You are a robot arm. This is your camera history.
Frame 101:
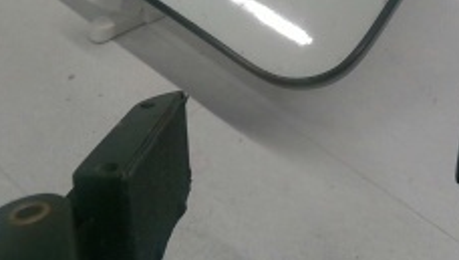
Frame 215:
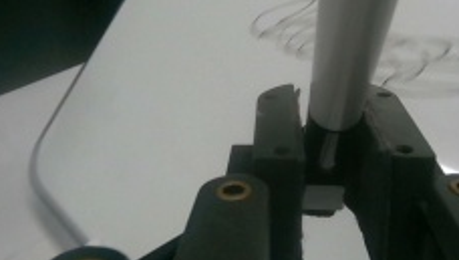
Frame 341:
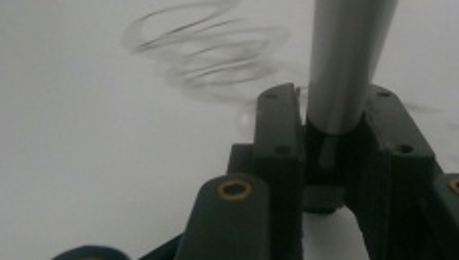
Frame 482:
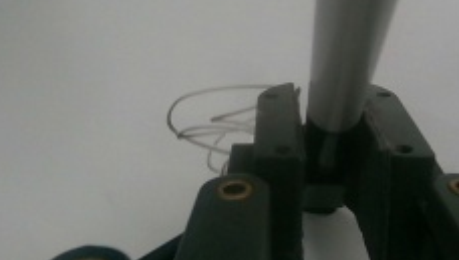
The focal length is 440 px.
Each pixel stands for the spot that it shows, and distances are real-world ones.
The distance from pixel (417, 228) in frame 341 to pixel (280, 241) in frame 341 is 2.4 centimeters.
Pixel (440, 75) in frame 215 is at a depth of 17.9 centimeters.
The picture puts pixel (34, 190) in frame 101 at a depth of 16.6 centimeters.
